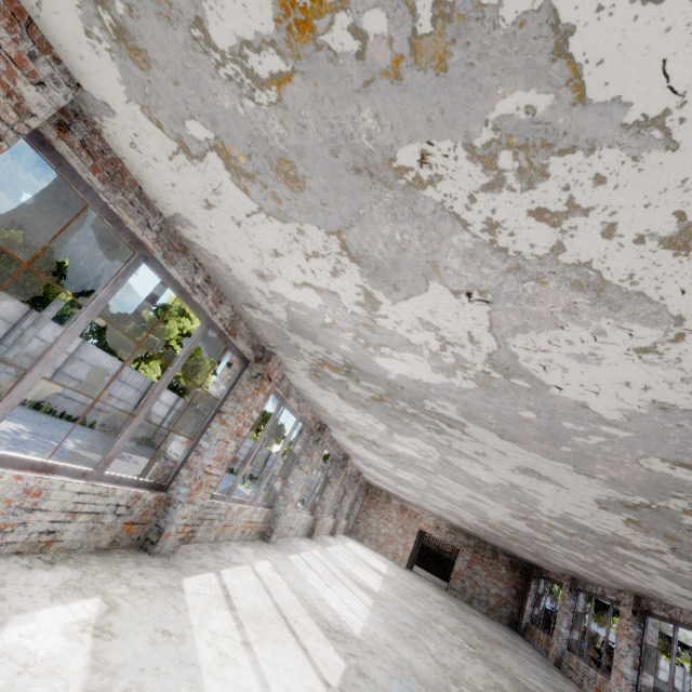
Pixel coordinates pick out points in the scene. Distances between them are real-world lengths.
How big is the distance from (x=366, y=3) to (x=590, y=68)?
30.9 inches

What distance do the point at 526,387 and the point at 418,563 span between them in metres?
29.7

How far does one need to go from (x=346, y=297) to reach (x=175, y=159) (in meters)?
1.63

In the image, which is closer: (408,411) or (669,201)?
(669,201)

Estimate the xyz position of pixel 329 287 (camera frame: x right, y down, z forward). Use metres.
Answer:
(-0.15, -0.52, 3.04)

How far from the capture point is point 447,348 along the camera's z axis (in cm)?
301

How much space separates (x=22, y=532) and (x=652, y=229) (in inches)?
197

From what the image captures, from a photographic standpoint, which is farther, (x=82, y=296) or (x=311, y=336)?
(x=82, y=296)

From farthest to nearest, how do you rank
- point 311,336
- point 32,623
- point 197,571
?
point 197,571 > point 311,336 > point 32,623

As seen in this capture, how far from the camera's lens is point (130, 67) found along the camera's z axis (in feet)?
6.40

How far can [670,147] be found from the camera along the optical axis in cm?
117

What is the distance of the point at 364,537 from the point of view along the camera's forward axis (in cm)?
2059

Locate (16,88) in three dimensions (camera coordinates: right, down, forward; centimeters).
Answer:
(-191, -150, 201)

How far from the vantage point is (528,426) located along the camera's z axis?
3.63 metres

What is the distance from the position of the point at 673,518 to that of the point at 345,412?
496cm

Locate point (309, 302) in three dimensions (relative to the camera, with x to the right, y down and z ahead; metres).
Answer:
(-0.36, -0.44, 3.47)

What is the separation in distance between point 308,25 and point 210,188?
1.51 meters

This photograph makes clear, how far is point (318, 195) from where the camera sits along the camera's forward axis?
6.99 ft

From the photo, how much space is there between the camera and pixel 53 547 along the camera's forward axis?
3451 millimetres

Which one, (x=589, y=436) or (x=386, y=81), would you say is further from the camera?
(x=589, y=436)

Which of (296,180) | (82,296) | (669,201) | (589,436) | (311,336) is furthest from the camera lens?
(82,296)

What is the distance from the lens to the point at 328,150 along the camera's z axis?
5.97ft

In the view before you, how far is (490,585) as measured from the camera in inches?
736
